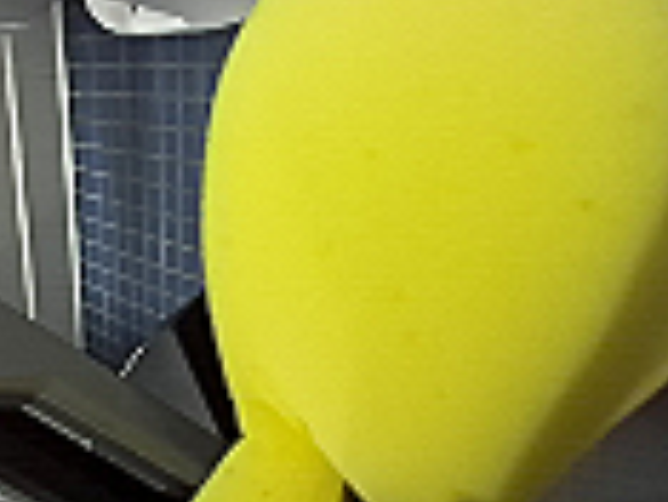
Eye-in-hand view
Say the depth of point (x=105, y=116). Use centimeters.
Approximately 90.1 cm
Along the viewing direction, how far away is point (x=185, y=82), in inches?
Approximately 30.3 in
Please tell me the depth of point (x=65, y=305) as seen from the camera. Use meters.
Approximately 0.966 m
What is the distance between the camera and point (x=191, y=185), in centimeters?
Approximately 81.3 cm
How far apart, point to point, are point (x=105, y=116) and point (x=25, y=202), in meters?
Approximately 0.219 m
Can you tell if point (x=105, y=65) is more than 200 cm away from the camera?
No
